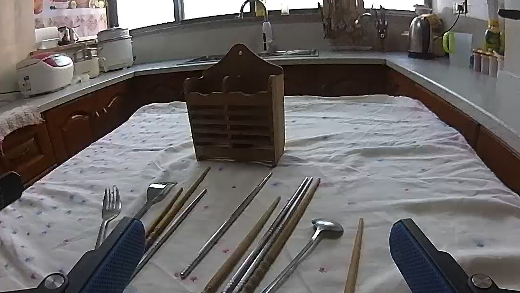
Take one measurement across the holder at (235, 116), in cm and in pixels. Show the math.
Actual size ~ 19.5 cm
Edge pixels: (233, 46), (234, 161)
Size in the image = sqrt((234 - 233)**2 + (161 - 46)**2) = 115 px
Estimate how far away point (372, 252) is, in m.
0.25
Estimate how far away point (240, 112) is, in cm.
44.1
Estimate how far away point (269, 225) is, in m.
0.32
